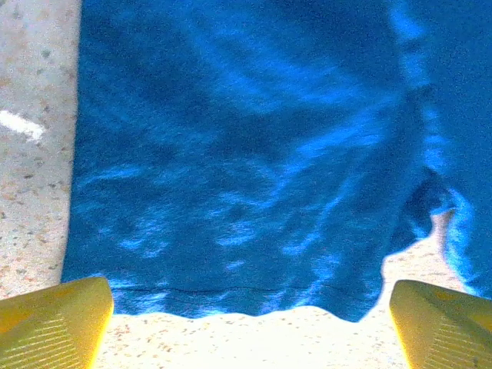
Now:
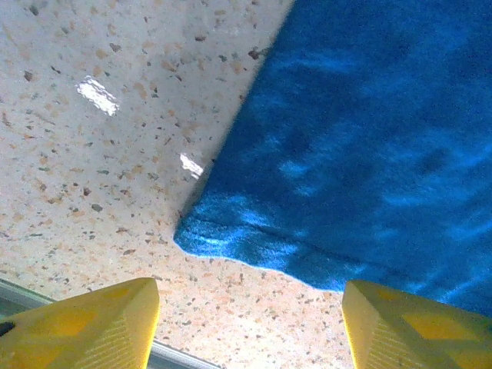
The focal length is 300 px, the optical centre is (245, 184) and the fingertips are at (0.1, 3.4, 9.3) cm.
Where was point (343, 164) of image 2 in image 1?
[169, 230]
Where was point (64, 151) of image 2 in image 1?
out of view
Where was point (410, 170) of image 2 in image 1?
[224, 221]
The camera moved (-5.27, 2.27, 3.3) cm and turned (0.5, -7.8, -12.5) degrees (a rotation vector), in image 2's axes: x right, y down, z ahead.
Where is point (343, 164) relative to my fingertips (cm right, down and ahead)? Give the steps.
In image 1: (169, 230)
Lens distortion: small
Without the rotation = (169, 230) rotated by (-0.5, 7.8, 12.5) degrees = (203, 219)
Disparity in x = 203 - 343 = -140 px
Pixels from centre = 203 - 245 = -42 px
Depth = (focal length × move right - pixels from centre × move ahead) / disparity = (300 × (-5.27) - (-42) × 3.3) / (-140) = (-1581 - (-138.6)) / (-140) = -1442.4 / (-140) = 10.3 cm
Right of the camera = (x - centre x) × depth / focal length = (343 - 245) × 10.3 / 300 = 3.4 cm
Down from the camera = (y - centre y) × depth / focal length = (164 - 184) × 10.3 / 300 = -0.7 cm
Offset = (right, down, depth) - fingertips = (3.4, -0.7, 10.3) - (0.1, 3.4, 9.3) = (3.3, -4.1, 1.0) cm
Is that point where the fingertips would close? no
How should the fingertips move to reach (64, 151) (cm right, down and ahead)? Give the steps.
In image 1: out of view, so can't triangulate
Estimated depth ≈ 9.4 cm
Right of the camera = (x - centre x) × depth / focal length = (64 - 245) × 9.4 / 300 = -5.7 cm
Down from the camera = (y - centre y) × depth / focal length = (151 - 184) × 9.4 / 300 = -1.0 cm
Offset = (right, down, depth) - fingertips = (-5.7, -1.0, 9.4) - (0.1, 3.4, 9.3) = (-5.8, -4.4, 0.1) cm
Is that point where the fingertips would close? no
